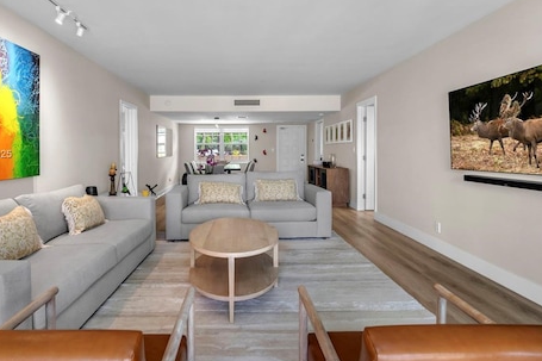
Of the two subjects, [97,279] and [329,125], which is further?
[329,125]

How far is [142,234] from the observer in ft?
9.13

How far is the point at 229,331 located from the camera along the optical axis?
6.58 feet

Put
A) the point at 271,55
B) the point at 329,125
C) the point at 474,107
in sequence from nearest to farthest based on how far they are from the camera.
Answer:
the point at 474,107
the point at 271,55
the point at 329,125

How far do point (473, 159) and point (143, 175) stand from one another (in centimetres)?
523

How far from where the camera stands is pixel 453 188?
3305mm

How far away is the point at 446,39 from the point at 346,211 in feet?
10.9

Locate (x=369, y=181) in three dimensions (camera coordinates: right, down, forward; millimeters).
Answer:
(1859, -19, 5686)

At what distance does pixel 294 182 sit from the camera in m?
4.33

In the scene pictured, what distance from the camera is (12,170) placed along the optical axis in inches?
86.6

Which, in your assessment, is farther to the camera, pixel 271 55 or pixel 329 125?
pixel 329 125

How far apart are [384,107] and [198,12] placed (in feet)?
10.8

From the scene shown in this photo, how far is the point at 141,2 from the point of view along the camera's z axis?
6.90ft

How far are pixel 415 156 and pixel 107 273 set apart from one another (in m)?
3.76

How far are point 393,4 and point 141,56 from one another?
2.91 m

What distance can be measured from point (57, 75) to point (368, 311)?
3785 mm

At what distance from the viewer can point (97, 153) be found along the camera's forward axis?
3.62 m

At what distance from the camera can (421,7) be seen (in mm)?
2465

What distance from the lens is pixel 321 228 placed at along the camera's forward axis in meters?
3.91

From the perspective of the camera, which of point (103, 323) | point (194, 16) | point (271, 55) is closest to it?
point (103, 323)

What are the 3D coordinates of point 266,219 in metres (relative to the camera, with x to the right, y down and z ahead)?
(-0.09, 0.50, 3.78)

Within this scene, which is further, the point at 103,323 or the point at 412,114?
the point at 412,114

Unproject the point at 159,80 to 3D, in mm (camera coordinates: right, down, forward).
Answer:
(-1979, -1765, 4565)
